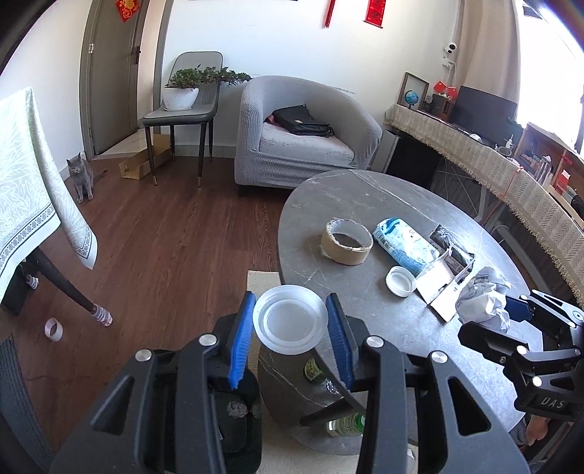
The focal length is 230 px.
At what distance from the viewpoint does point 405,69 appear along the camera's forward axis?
3.757ft

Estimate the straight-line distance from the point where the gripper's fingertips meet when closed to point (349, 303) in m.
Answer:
0.063

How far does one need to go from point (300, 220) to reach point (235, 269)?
2.080 ft

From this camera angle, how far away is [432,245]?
0.225m

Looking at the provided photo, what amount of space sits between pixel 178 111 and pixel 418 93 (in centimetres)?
171.1

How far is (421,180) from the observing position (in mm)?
1497

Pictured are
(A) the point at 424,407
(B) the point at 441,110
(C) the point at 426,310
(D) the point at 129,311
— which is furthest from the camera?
(B) the point at 441,110

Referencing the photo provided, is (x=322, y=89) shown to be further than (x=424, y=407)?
Yes

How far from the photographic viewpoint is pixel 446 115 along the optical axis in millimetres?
1223

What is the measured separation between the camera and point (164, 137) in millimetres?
1329

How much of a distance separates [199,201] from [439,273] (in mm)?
1119

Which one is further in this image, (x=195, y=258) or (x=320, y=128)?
(x=320, y=128)

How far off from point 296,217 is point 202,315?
0.568 m

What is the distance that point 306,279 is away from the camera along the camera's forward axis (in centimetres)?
18.2

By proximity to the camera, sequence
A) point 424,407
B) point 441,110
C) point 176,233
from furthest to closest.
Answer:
1. point 441,110
2. point 176,233
3. point 424,407

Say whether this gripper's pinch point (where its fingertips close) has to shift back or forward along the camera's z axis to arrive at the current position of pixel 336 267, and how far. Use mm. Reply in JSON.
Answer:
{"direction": "forward", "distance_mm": 67}

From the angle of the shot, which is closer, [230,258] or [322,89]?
[230,258]

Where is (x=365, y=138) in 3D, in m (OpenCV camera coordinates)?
(0.374, -0.511, 0.980)

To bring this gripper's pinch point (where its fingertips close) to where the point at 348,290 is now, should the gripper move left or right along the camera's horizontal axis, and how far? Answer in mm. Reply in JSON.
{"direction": "right", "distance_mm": 49}

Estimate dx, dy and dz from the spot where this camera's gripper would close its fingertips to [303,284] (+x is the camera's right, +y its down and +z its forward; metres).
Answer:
(0.011, 0.000, 0.046)

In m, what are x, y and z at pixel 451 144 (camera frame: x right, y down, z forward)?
(0.870, -0.524, 0.890)

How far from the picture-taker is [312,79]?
4.056ft

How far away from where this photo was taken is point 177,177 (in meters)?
1.251

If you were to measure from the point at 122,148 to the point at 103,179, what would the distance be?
621 mm

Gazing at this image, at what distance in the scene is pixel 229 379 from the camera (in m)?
0.062

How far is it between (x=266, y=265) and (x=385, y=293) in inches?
27.67

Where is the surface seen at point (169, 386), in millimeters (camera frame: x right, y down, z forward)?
(-44, 53, 60)
